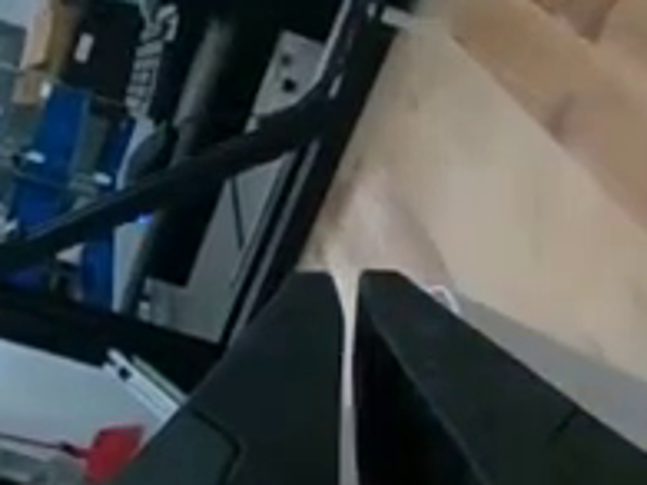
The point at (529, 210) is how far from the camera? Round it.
45 cm from the camera.
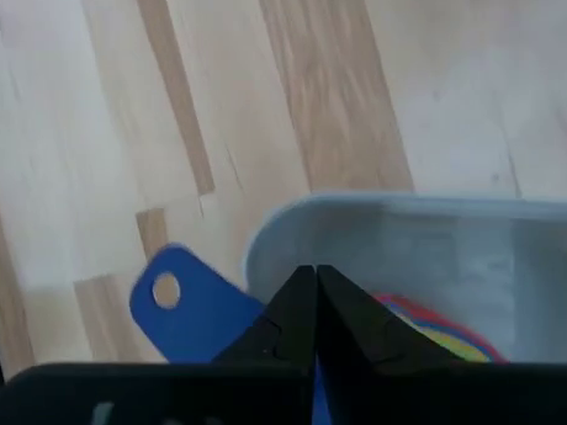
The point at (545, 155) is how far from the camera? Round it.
17 cm from the camera.
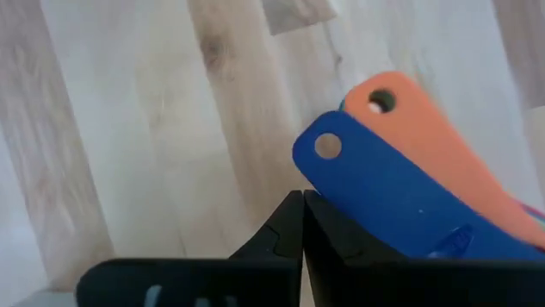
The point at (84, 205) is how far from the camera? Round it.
18 cm from the camera.
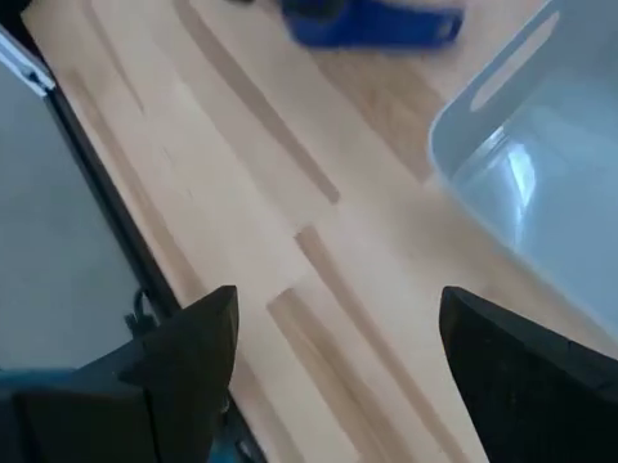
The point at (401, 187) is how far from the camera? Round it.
27 cm from the camera.
